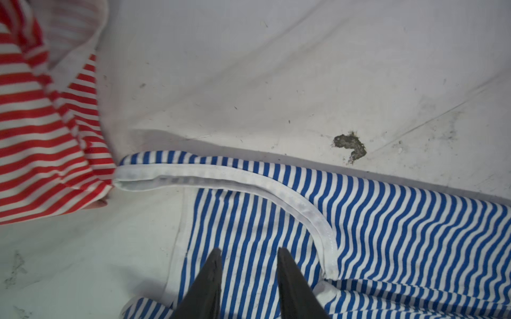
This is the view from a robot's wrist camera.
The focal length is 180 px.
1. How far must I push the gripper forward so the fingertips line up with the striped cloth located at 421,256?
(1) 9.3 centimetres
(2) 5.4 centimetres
2
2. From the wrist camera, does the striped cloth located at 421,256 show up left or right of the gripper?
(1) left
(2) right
2
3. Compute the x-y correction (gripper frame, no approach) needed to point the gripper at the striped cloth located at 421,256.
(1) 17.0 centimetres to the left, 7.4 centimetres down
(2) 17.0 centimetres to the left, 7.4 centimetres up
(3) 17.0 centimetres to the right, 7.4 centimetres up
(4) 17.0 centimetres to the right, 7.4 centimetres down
4
